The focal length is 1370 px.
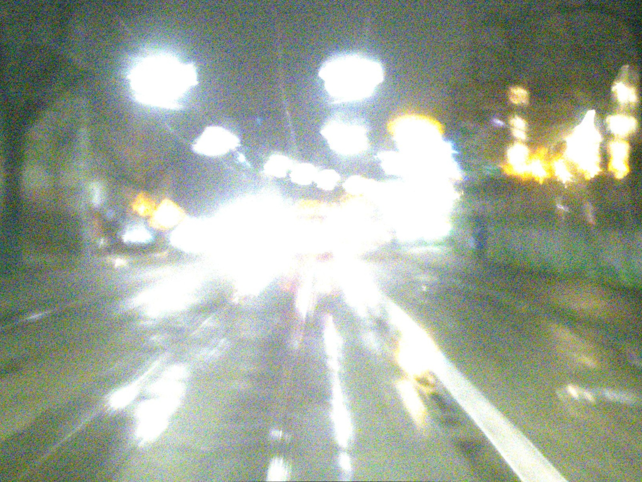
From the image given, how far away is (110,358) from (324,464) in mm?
7256

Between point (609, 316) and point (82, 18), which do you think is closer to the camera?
point (609, 316)

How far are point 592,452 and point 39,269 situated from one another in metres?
35.6

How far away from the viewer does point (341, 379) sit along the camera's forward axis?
1314cm

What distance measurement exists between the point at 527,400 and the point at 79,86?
33163mm

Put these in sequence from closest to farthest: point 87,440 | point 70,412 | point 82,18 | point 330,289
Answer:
point 87,440
point 70,412
point 82,18
point 330,289

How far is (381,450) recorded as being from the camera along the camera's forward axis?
9.13 m

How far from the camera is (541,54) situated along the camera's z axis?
5619cm

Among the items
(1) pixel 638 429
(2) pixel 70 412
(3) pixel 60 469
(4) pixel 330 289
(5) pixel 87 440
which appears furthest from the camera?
(4) pixel 330 289

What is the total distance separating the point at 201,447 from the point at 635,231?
20.5m

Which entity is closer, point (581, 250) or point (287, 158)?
point (581, 250)

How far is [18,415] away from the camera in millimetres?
10698

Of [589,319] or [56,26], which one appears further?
[56,26]

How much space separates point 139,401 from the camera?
11783 millimetres

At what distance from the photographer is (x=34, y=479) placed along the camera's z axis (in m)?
8.25

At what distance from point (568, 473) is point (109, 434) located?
335cm

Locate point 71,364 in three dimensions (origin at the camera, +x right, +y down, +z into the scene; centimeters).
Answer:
(-255, 125, 1407)

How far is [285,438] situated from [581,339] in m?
9.36

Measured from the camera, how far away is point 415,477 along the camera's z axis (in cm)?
818

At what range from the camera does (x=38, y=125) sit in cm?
4338

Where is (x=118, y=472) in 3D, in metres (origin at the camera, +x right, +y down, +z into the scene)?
(-1.20, 1.36, 8.18)

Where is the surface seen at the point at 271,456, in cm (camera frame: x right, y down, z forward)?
(-32, 137, 882)

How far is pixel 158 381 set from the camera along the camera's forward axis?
520 inches
